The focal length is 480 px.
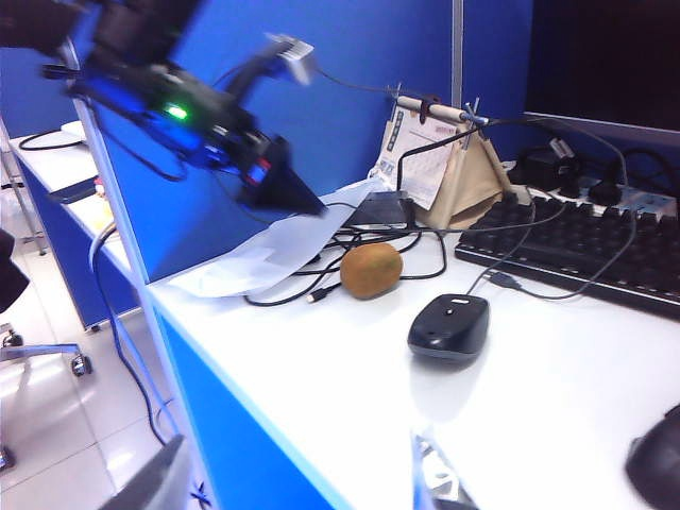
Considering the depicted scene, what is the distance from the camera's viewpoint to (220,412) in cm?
75.4

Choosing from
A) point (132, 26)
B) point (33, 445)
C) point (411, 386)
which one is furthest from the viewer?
point (33, 445)

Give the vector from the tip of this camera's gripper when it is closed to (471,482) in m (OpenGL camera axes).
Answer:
(0.093, -0.117, -0.231)

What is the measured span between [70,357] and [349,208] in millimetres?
1477

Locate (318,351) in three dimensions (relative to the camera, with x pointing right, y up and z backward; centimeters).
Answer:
(-2.7, -9.3, -46.0)

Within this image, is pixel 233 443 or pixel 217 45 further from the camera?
pixel 233 443

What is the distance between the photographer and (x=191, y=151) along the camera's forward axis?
1.231ft

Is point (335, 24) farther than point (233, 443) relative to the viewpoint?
No

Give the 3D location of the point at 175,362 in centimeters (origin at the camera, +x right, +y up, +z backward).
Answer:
(-23.5, -15.1, -67.0)

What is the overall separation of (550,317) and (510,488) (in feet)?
0.65

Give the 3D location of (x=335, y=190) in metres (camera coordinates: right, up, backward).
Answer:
(-0.017, 0.098, -0.751)

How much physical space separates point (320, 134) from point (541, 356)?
1.412ft

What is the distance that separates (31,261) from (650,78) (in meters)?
2.63

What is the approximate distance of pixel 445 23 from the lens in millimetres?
770

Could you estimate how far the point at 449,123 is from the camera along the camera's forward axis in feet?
2.02

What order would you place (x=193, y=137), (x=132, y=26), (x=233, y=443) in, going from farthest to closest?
1. (x=233, y=443)
2. (x=193, y=137)
3. (x=132, y=26)

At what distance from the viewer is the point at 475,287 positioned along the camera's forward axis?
0.53m

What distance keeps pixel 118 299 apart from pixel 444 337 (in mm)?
1551

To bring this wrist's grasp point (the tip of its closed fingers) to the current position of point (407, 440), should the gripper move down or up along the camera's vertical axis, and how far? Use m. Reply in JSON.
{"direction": "down", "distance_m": 0.102}

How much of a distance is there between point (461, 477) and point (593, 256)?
277mm

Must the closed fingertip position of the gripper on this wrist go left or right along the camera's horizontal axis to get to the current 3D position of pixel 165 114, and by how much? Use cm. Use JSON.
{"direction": "left", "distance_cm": 12.3}

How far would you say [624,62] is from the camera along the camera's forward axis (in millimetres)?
494

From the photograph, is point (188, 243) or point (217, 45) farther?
point (188, 243)

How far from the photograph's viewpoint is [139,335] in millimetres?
1643

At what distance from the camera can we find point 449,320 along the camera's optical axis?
41.7 centimetres

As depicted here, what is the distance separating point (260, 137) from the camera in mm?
365

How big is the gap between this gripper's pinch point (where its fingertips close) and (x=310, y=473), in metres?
0.29
